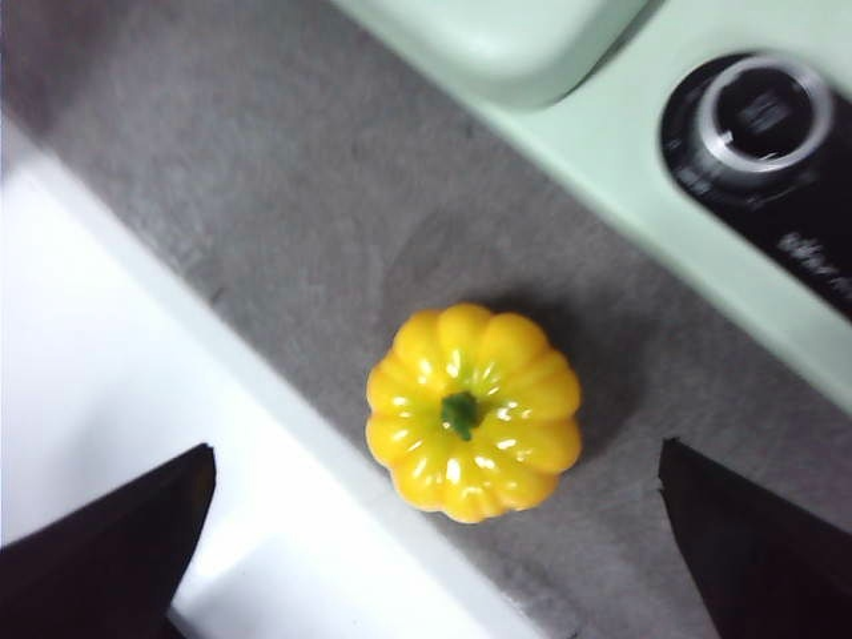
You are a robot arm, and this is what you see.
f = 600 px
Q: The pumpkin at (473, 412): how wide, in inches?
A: About 2.8 inches.
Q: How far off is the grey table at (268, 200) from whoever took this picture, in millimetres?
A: About 284 millimetres.
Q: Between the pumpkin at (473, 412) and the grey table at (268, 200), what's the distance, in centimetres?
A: About 14.9 centimetres.
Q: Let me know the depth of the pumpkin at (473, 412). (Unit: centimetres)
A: About 20.6 centimetres.
